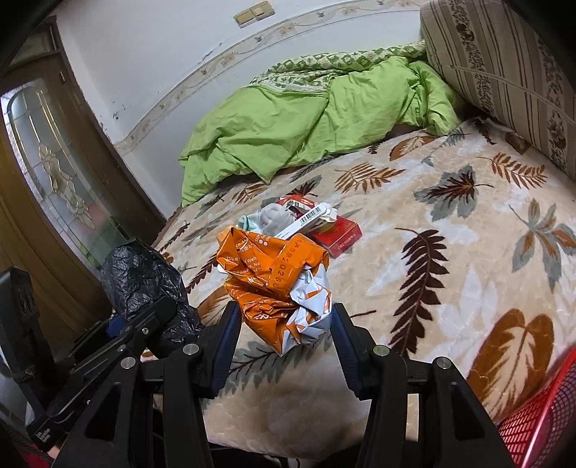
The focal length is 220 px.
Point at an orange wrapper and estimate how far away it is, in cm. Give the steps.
Pixel: (277, 280)
Edge pixels: (226, 288), (331, 297)
Size in the image = sqrt((331 - 226)^2 + (297 - 288)^2) = 105 px
Real size ≈ 6.4 cm
Distance = focal length * real size / size in the image = 220 * 6.4 / 105 = 13.4 cm
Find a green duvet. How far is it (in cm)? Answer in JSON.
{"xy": [310, 108], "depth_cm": 57.0}
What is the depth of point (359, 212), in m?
0.352
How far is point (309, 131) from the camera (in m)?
0.593
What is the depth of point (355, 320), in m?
0.213
